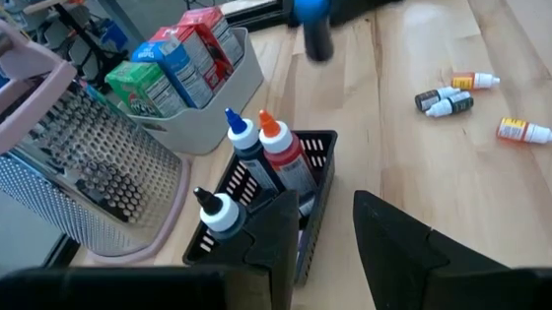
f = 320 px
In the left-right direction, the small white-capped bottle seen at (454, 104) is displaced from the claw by 16 cm right.
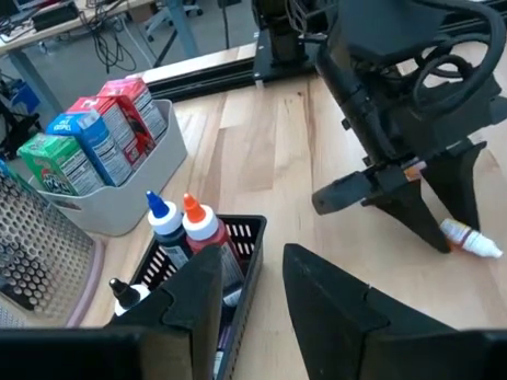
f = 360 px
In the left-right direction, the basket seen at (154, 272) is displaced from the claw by 8 cm left.
